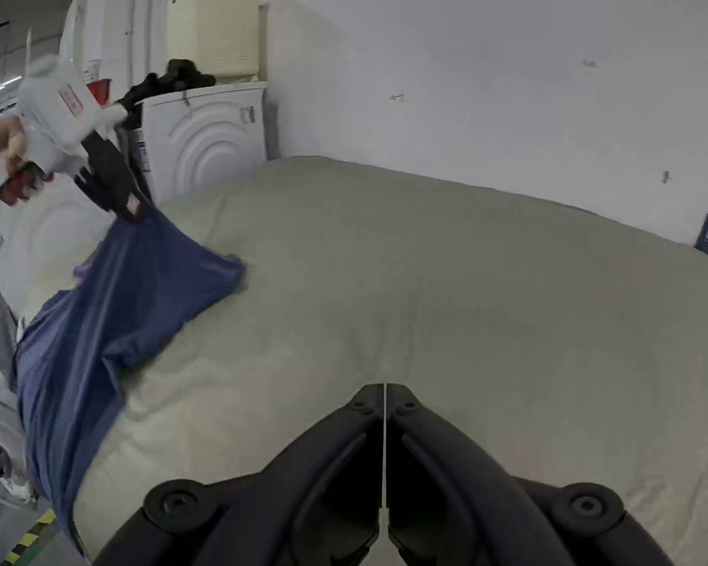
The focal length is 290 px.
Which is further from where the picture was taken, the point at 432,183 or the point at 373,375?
the point at 432,183

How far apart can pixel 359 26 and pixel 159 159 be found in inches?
34.11

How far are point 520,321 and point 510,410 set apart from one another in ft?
0.448

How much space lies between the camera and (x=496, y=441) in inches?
8.73

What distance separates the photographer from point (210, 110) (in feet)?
2.924

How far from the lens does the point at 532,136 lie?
0.723m

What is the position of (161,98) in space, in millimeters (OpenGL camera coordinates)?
(-663, 582, -709)

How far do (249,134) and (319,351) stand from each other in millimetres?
1116

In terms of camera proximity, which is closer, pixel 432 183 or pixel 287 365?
pixel 287 365

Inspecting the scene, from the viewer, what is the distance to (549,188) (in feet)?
2.530

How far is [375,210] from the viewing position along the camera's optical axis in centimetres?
64.7

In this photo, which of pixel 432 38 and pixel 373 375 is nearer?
pixel 373 375

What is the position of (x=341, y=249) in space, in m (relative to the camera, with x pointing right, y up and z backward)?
(-0.023, 0.057, -0.500)

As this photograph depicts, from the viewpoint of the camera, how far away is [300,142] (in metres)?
1.245

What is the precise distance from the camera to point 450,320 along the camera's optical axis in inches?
13.90

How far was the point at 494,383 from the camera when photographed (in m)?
0.273

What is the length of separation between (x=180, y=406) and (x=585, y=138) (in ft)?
3.636

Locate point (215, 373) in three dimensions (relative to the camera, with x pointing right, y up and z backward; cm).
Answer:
(-15.4, -10.1, -29.7)

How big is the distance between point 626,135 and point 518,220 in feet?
1.700

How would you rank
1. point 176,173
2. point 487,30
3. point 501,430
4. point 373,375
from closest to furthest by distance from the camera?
point 501,430
point 373,375
point 487,30
point 176,173

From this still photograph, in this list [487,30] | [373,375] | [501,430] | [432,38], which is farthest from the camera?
[432,38]

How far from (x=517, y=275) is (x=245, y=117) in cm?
116.3

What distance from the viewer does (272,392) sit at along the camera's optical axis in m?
0.282
